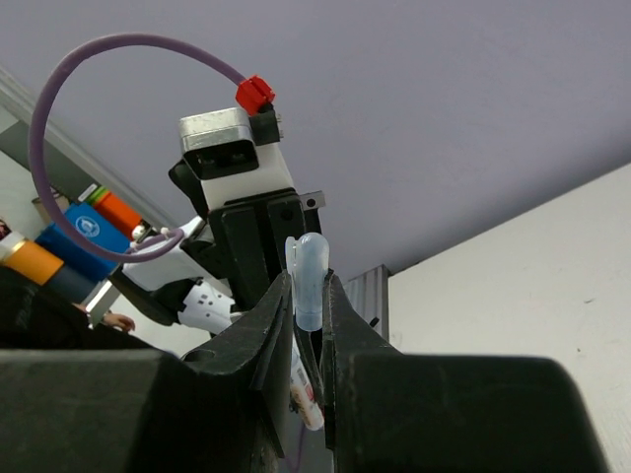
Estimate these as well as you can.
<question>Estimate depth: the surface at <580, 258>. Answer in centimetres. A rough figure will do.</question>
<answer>The depth is 56 centimetres.</answer>
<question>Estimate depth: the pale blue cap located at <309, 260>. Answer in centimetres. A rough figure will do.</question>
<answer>The depth is 13 centimetres.</answer>
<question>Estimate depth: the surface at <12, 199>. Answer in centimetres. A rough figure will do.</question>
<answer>The depth is 247 centimetres.</answer>
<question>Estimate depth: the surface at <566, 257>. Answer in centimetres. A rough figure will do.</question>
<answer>The depth is 57 centimetres.</answer>
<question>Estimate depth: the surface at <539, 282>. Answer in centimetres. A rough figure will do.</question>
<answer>The depth is 57 centimetres.</answer>
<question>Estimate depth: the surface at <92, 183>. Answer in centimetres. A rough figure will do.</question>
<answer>The depth is 87 centimetres.</answer>
